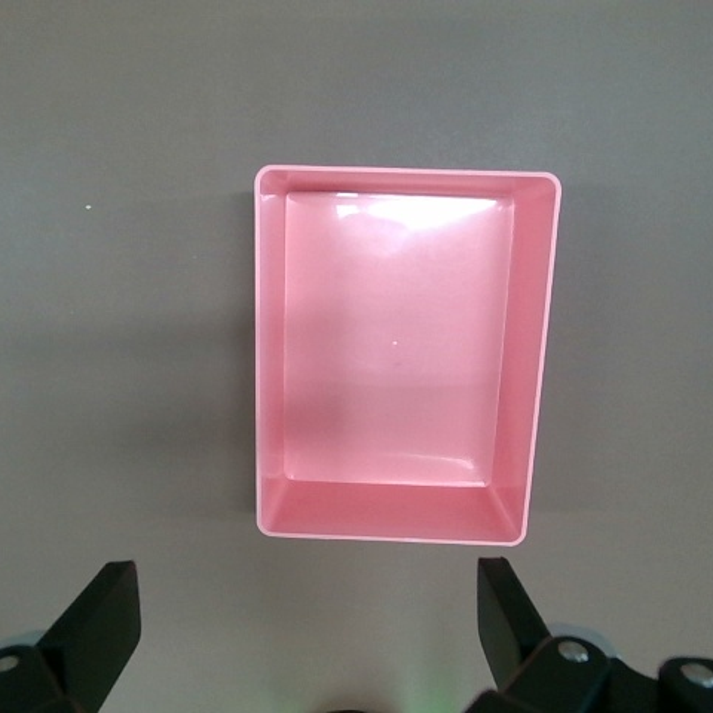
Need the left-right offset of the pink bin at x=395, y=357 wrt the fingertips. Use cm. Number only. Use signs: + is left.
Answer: -6.4
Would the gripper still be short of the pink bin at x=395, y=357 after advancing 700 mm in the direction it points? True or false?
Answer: false
